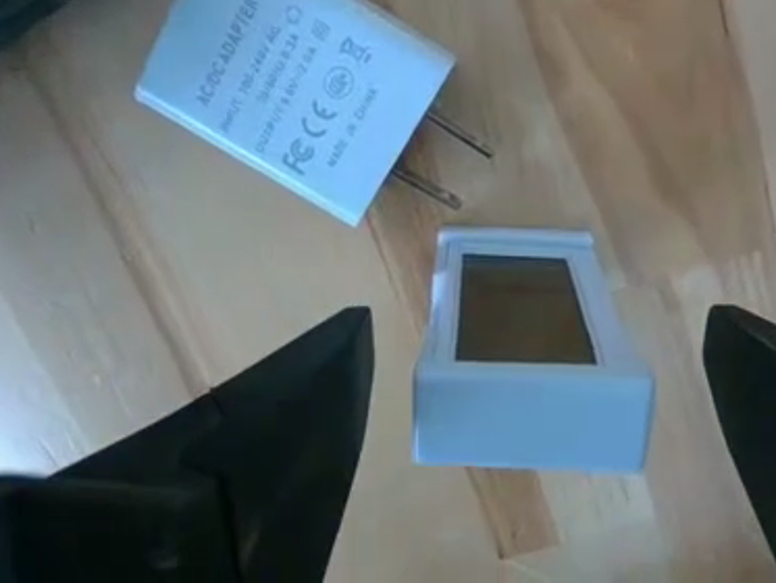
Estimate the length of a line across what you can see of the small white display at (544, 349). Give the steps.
Physical size ≈ 3.1 cm
Edge pixels: (424, 345), (634, 352)
Size in pixels = √((634 − 424)² + (352 − 345)²) = 210 px
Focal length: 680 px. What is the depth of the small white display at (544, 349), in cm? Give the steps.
Distance from the camera = focal length × physical size ÷ size in pixels = 680 × 3.1 ÷ 210 = 10.0 cm
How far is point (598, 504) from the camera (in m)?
0.176
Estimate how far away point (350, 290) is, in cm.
15.5
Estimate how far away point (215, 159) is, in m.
0.144
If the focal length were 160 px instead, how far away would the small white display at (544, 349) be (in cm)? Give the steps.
Distance from the camera = focal length × physical size ÷ size in pixels = 160 × 3.1 ÷ 210 = 2.4 cm
